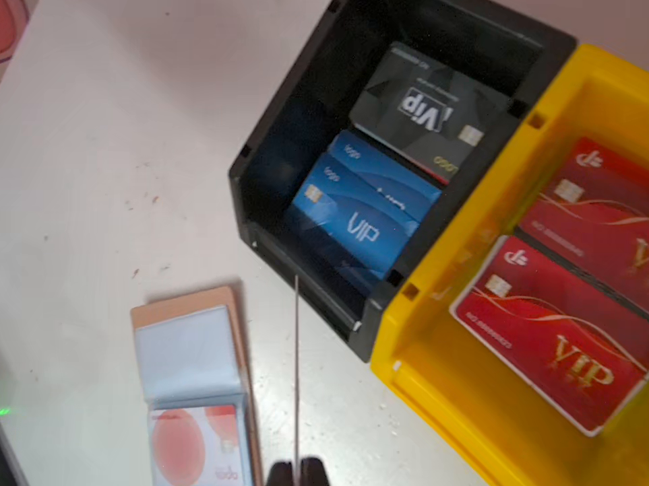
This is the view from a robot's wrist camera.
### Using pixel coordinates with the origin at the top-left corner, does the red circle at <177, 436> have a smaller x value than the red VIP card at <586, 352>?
Yes

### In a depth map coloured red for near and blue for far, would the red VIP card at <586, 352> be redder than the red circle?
Yes

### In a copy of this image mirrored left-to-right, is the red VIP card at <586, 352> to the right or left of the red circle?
Left

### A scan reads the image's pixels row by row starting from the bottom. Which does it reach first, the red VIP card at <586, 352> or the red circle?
The red circle

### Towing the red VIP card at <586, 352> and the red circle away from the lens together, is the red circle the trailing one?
No

